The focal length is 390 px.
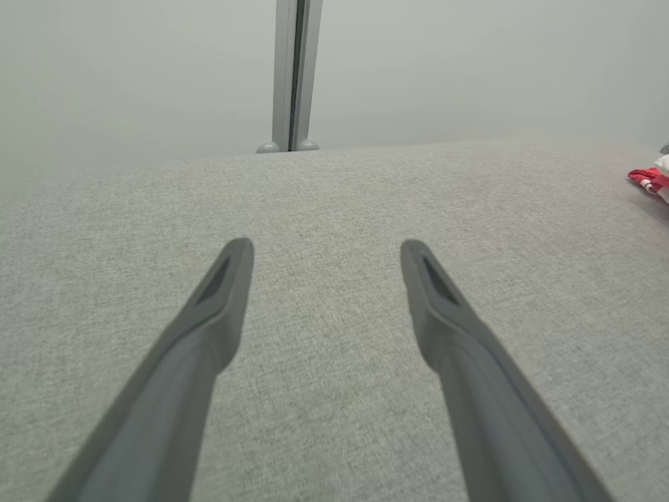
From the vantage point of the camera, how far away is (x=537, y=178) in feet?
1.134

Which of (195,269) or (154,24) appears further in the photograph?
(154,24)

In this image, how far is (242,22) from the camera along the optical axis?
1.757 feet

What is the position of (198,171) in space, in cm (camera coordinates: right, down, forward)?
(-11.0, -6.6, 32.0)

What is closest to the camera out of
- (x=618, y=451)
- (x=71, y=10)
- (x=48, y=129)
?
(x=618, y=451)

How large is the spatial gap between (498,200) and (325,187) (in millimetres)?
137

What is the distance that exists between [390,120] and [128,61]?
0.438m

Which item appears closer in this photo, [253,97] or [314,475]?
[314,475]

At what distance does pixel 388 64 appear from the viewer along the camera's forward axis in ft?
2.131

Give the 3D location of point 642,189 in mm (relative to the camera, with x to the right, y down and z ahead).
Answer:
(288, -57, 353)

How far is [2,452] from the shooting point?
13.5cm

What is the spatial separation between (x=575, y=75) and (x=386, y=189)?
73.6 centimetres

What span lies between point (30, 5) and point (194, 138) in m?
0.252

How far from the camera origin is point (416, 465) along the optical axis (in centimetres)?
14.7

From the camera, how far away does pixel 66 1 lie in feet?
1.485

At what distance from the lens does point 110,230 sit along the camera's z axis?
0.782ft

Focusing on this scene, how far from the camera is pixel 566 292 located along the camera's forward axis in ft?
0.741

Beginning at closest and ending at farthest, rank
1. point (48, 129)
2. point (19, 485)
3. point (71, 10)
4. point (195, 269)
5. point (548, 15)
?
point (19, 485)
point (195, 269)
point (71, 10)
point (48, 129)
point (548, 15)

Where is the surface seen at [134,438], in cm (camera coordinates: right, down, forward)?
(-2.8, 2.7, 5.8)

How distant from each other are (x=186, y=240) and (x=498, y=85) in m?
0.731

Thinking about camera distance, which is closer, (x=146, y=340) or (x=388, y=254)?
(x=146, y=340)

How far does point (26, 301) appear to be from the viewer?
0.187m

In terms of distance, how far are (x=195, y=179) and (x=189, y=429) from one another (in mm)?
267
